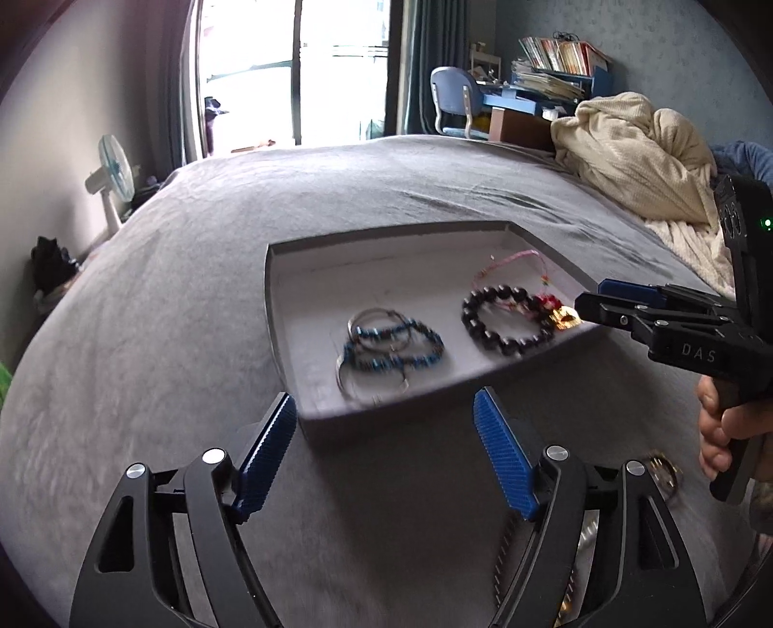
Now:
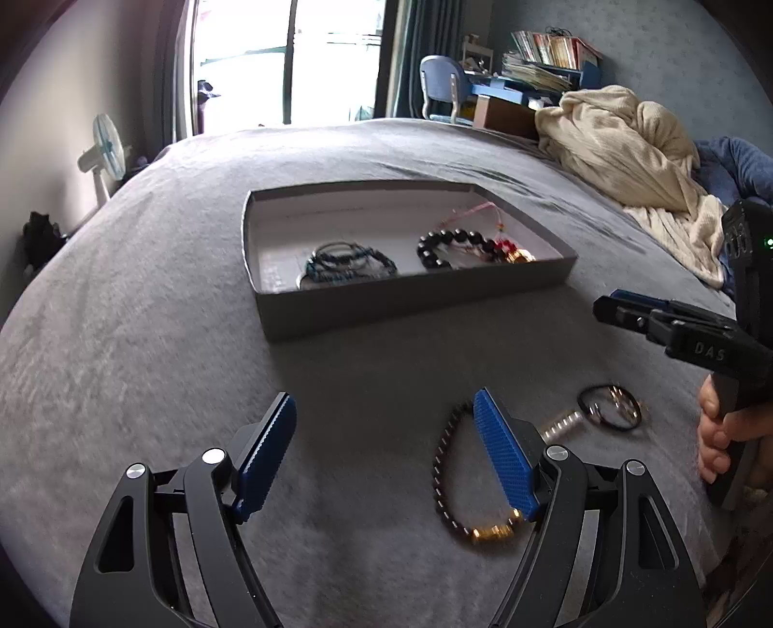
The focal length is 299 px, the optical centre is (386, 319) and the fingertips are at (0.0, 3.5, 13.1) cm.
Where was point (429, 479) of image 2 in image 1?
[489, 587]
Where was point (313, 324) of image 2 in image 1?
[363, 434]
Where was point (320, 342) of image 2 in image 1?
[370, 451]
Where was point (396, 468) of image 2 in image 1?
[458, 578]
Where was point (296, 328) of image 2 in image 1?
[344, 437]
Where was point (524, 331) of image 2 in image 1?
[574, 408]
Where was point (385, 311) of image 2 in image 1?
[438, 410]
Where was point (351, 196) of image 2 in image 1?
[381, 244]
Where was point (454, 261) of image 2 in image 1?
[501, 326]
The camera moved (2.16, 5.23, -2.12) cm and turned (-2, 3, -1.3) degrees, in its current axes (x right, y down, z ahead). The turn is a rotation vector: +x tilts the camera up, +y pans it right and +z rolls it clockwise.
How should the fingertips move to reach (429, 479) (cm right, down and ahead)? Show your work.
Same point in image 1: (489, 587)
Lens distortion: too large to triangulate
Depth ≈ 12.0 cm
Right of the camera ≈ 1.9 cm
Down from the camera ≈ 7.2 cm
From the fingertips = (right, down, depth) - fingertips = (1.9, 7.2, 12.0) - (0.0, 3.5, 13.1) = (1.9, 3.7, -1.1) cm
Would the fingertips close on that exact spot? no
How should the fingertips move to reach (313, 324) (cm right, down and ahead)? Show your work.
Same point in image 1: (363, 434)
Lens distortion: small
Corrected for the turn = (363, 434) rotated by (2, -3, 1.3) degrees = (345, 422)
Shift in y = 422 - 324 = 98 px
Pixels from centre = 422 - 319 = 103 px
Depth = (focal length * move down - pixels from centre * move ahead) / shift = (299 * 5.23 - 103 * (-2.12)) / 98 = (1563.77 - (-218.36)) / 98 = 1782.13 / 98 = 18.2 cm
Right of the camera = (x - centre x) * depth / focal length = (313 - 386) * 18.2 / 299 = -4.4 cm
Down from the camera = (y - centre y) * depth / focal length = (324 - 319) * 18.2 / 299 = 0.3 cm
From the fingertips = (right, down, depth) - fingertips = (-4.4, 0.3, 18.2) - (0.0, 3.5, 13.1) = (-4.4, -3.2, 5.1) cm
Would the fingertips close on that exact spot? no
